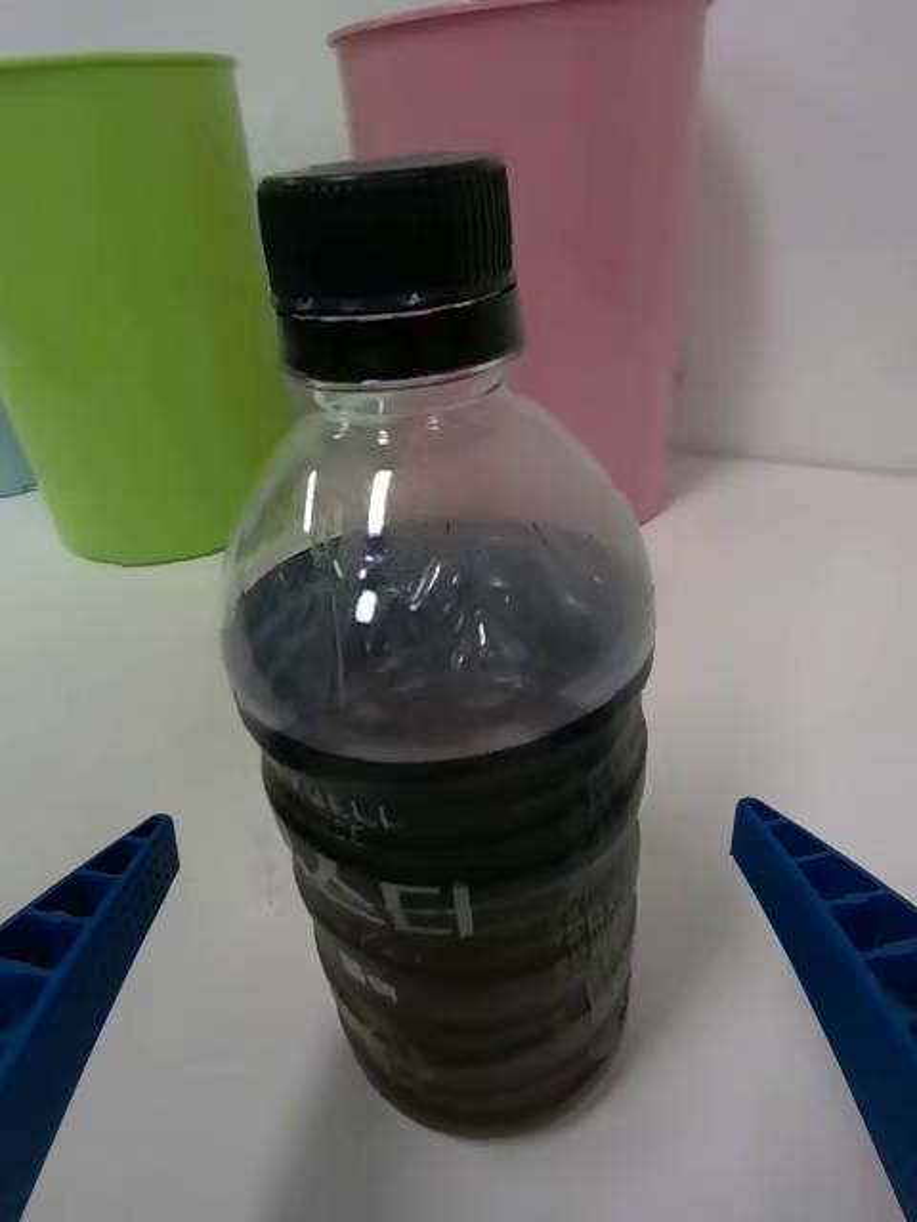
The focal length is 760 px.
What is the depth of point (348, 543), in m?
0.096
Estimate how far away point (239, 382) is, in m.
0.379
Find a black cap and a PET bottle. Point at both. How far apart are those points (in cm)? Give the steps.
Black cap: at (390, 237), depth ≈ 8.0 cm
PET bottle: at (442, 669), depth ≈ 9.4 cm
Difference across the image ≈ 4.7 cm
Depth difference = 9.4 - 8.0 = 1.4 cm
Straight-line distance = sqrt(difference across the image^2 + depth difference^2) = sqrt(4.7^2 + 1.4^2) = 4.9 cm
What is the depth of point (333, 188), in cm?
7.8
